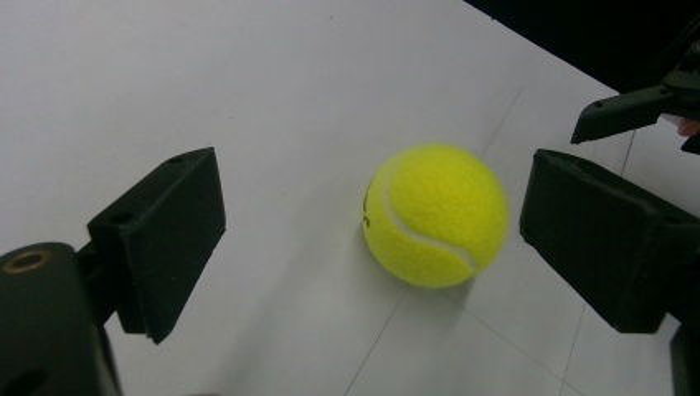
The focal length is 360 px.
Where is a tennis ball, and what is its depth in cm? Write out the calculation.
Position in the image: (436, 205)
Edges: (365, 215), (507, 215)
Span in pixels = 507 - 365 = 142 px
Physical span ~ 6.1 cm
Depth = focal length * physical span / span in pixels = 360 * 6.1 / 142 = 15.5 cm
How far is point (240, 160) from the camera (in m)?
0.199
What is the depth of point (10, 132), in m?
0.178
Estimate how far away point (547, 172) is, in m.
0.088
